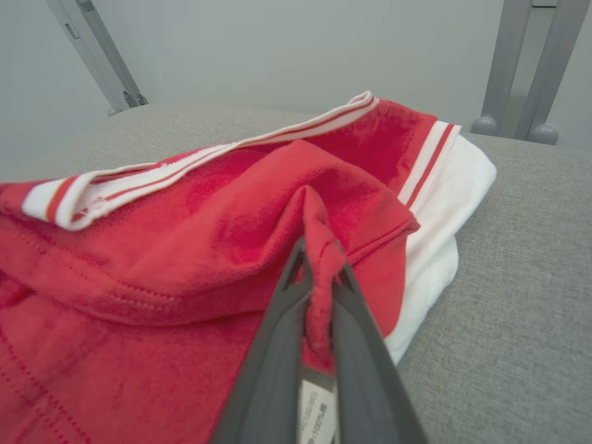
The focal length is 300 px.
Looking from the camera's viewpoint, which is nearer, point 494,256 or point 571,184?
point 494,256

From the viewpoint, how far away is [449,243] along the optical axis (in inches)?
6.44

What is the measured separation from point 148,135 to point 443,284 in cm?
36.8

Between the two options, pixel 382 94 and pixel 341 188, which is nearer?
pixel 341 188

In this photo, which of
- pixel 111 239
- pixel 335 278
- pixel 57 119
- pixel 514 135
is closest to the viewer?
pixel 335 278

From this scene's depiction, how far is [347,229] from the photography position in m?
0.12

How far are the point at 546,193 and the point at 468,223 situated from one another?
0.203ft

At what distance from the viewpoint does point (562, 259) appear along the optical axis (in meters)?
0.15

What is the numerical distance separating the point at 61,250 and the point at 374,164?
15.5 cm

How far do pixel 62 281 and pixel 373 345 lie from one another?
0.11m

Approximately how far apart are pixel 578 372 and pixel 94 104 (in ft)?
3.44

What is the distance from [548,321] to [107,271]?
0.18 meters

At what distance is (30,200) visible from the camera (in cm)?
10.6

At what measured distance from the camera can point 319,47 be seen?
0.57 meters

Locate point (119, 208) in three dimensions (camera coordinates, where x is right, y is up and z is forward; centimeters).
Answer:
(-6.7, 0.5, 11.6)

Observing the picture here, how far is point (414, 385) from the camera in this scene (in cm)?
12.6

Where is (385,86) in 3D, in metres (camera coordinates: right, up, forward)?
(0.166, 0.253, 0.552)

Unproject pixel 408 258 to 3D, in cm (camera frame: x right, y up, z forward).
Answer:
(6.0, -1.9, 15.9)

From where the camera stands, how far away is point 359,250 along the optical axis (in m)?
0.12

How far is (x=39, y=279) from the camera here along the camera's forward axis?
10.8 centimetres

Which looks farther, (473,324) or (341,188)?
(473,324)

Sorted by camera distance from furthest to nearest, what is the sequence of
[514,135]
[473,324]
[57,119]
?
[57,119] → [514,135] → [473,324]

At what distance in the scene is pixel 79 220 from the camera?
10.8cm
